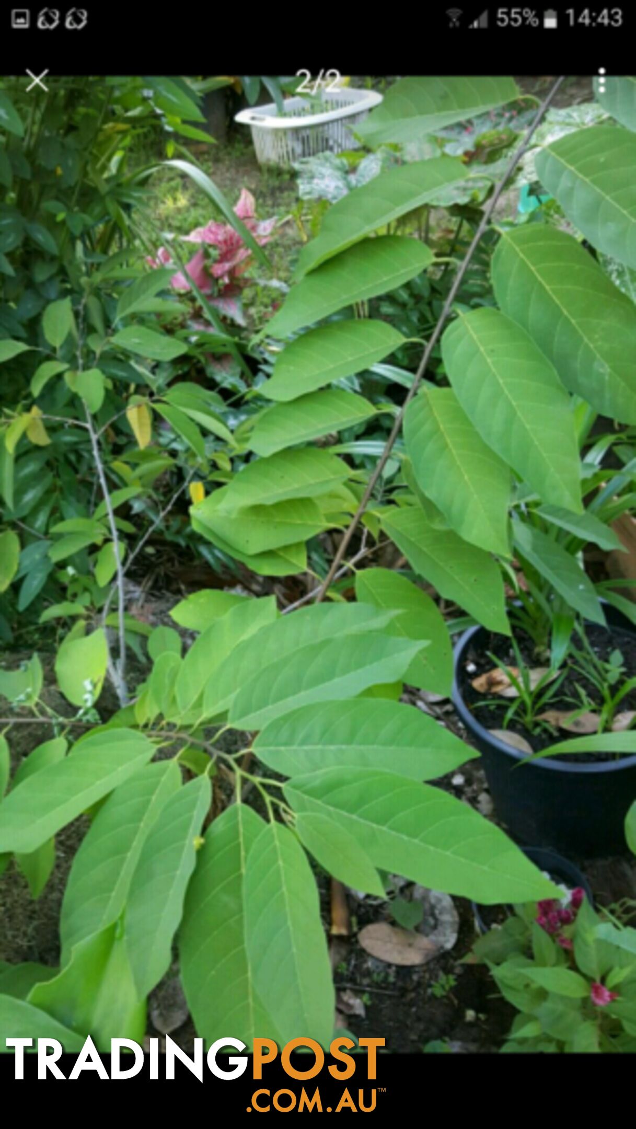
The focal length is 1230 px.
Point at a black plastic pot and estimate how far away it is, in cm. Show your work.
Position in the image: (550, 868)
Endpoints: (472, 911), (574, 865)
Size in the image = sqrt((574 - 472)^2 + (911 - 865)^2) = 112 px
Physical size: about 15.0 cm
Distance from the camera = focal length * physical size / size in the image = 1230 * 15.0 / 112 = 164.7 cm
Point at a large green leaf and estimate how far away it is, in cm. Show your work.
Position in the image: (423, 833)
Endpoints: (296, 777), (554, 894)
Size in the image = sqrt((554 - 296)^2 + (894 - 777)^2) = 283 px
Physical size: about 19.9 cm
Distance from the camera = focal length * physical size / size in the image = 1230 * 19.9 / 283 = 86.5 cm
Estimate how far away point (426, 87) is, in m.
0.966
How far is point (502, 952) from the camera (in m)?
1.479
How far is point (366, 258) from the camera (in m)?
1.009
